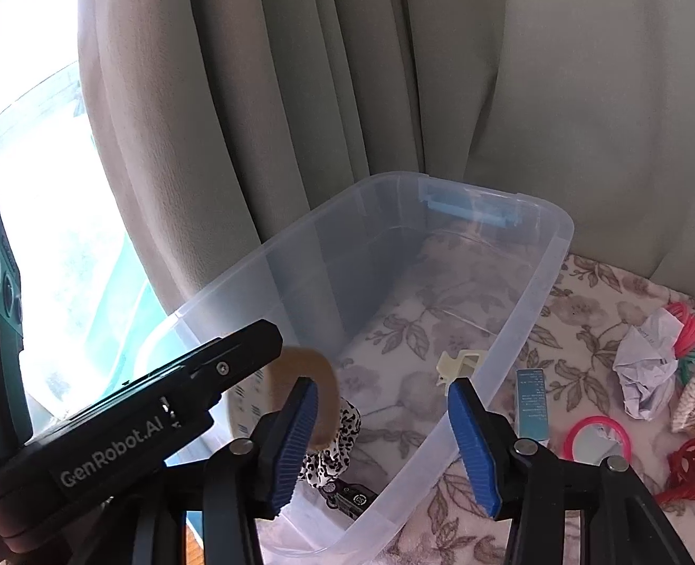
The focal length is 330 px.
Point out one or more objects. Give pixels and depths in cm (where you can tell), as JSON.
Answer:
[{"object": "clear plastic bin", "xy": [548, 264]}, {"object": "blue slim box", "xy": [532, 404], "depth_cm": 21.6}, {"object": "leopard-print scrunchie", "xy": [336, 444]}, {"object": "pink round mirror", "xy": [598, 439]}, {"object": "crumpled paper", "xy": [643, 370], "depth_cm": 18.1}, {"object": "brown tape roll", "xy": [320, 376]}]

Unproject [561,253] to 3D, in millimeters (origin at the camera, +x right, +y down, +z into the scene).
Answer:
(140, -21, 180)

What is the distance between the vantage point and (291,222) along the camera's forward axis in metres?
0.286

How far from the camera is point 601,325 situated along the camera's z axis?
0.293m

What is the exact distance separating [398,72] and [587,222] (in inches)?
12.14

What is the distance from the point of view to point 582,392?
24.6cm

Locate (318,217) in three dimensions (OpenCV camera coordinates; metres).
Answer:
(-0.027, -0.059, 0.290)

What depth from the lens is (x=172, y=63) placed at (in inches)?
6.00

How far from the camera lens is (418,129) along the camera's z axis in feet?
1.334

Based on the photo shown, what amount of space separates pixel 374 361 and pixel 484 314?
13.6 cm

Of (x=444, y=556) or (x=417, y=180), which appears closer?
(x=444, y=556)

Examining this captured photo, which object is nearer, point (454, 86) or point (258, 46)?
point (258, 46)

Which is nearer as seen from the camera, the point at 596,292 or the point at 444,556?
the point at 444,556

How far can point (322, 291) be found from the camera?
0.323 metres

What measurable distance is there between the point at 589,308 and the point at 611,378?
10.4 centimetres

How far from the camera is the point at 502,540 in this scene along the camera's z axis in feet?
0.561

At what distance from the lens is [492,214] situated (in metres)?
0.258

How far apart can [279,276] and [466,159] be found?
0.296 m
